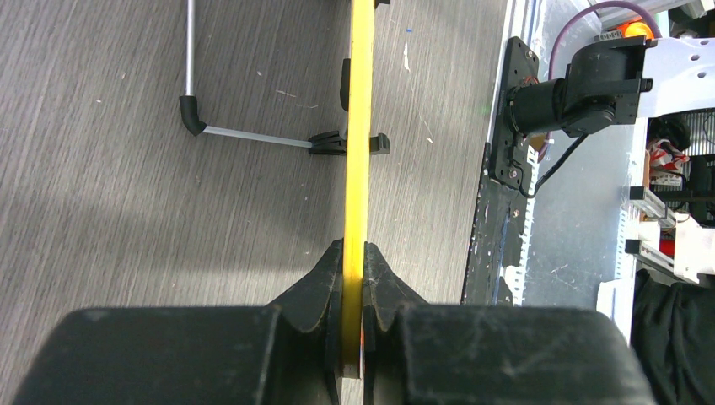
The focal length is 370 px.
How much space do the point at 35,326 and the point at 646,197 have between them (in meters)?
0.986

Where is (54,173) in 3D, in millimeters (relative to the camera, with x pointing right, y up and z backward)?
(-171, 18, -203)

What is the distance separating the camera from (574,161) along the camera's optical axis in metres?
0.607

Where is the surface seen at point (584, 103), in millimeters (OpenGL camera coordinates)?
(244, 109, -387)

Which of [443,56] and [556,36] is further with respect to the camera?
[556,36]

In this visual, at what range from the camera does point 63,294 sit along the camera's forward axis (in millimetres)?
205

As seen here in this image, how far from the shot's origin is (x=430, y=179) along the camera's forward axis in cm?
39.3

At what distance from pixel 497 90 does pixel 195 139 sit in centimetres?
38.6

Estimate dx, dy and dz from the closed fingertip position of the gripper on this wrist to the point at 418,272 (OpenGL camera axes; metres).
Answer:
(0.067, -0.053, -0.232)

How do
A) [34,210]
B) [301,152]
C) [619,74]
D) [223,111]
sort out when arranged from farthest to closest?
1. [619,74]
2. [301,152]
3. [223,111]
4. [34,210]

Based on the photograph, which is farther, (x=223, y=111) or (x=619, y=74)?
(x=619, y=74)

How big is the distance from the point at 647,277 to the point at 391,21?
1076mm

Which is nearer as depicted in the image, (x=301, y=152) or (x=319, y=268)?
(x=319, y=268)

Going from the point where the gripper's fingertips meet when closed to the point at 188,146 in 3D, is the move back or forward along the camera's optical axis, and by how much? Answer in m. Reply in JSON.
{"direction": "forward", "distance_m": 0.096}

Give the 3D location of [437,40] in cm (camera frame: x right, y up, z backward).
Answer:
(8.9, 18.3, -40.2)

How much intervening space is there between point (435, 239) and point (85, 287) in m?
0.308

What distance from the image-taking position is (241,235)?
0.268 m

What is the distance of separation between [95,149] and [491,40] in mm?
450

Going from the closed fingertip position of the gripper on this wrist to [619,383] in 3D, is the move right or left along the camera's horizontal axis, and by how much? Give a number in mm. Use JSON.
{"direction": "right", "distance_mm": 24}

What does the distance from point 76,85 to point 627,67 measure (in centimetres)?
46.4

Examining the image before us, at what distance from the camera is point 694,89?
1.090 ft

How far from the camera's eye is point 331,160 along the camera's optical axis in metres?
0.316

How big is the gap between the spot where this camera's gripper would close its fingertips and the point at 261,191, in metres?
0.149

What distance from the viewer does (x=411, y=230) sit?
0.376 m

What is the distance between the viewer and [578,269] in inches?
24.31

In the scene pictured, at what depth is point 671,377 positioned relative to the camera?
2.994 feet

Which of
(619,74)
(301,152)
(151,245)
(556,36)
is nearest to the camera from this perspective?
(151,245)
